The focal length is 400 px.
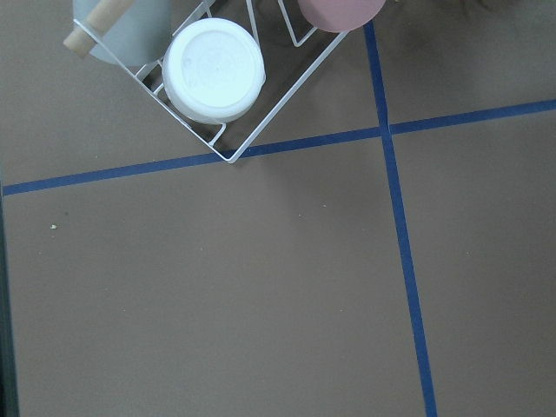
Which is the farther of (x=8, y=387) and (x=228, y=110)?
(x=8, y=387)

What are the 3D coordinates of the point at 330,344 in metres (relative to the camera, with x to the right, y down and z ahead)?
(0.049, 0.125, 0.377)

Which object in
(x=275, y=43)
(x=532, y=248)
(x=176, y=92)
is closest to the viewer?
(x=176, y=92)

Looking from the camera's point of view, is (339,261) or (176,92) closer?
(176,92)

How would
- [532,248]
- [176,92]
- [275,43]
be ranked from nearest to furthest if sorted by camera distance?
1. [176,92]
2. [532,248]
3. [275,43]

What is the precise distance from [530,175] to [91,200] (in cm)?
42.3

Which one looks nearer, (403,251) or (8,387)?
(403,251)

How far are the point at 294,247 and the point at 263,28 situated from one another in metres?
0.220

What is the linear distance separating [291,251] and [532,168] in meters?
0.235

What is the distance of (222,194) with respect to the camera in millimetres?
397

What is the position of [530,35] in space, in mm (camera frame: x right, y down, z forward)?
(238, -166, 379)

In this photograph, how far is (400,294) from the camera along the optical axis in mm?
375

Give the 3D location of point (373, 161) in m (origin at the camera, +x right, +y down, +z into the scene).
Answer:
(0.090, -0.047, 0.386)

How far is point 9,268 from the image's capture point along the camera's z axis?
16.27 inches

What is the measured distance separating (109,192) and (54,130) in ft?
0.298

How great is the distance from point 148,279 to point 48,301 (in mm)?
107

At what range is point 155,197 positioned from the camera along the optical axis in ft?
1.325

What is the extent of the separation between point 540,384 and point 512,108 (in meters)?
0.252

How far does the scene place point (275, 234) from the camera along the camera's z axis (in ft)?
1.279

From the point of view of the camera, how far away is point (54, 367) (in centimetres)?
40.1

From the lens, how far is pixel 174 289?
39.5 centimetres

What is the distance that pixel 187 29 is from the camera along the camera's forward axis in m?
0.234

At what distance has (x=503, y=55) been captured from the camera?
380 mm
